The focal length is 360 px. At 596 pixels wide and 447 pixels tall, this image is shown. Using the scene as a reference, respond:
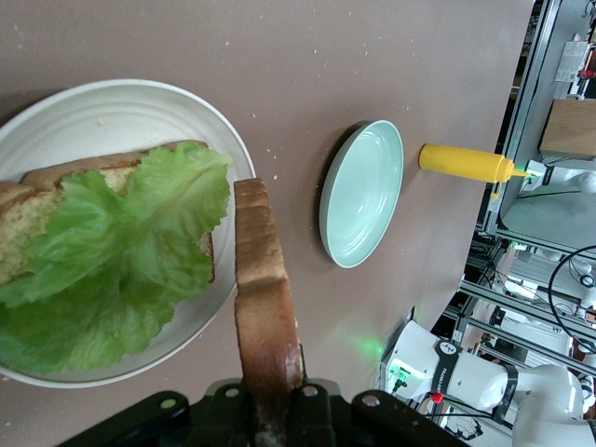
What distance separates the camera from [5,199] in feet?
0.573

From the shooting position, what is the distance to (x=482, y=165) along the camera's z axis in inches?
24.16

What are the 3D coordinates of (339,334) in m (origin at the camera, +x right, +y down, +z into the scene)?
(0.066, 0.186, 0.626)

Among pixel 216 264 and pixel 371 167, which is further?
pixel 371 167

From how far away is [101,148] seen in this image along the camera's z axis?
0.714 ft

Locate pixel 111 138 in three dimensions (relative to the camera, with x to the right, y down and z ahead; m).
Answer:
(-0.116, -0.055, 0.220)

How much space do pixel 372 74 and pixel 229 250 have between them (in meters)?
0.298

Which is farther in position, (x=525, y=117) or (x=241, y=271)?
(x=525, y=117)

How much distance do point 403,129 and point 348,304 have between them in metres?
0.305

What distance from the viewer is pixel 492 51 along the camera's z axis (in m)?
0.894

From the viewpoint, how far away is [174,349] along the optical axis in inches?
11.26

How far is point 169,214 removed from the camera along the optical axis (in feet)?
0.751

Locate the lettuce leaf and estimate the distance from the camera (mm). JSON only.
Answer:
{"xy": [113, 262], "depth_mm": 207}

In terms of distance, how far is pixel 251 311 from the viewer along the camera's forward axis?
0.389 ft

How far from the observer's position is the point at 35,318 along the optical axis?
7.43 inches

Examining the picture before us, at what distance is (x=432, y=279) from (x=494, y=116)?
0.551 meters

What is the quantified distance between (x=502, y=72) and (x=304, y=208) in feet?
3.134

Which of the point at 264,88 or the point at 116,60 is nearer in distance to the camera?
the point at 116,60

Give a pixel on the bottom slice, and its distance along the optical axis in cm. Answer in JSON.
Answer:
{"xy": [56, 199], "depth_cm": 18.7}
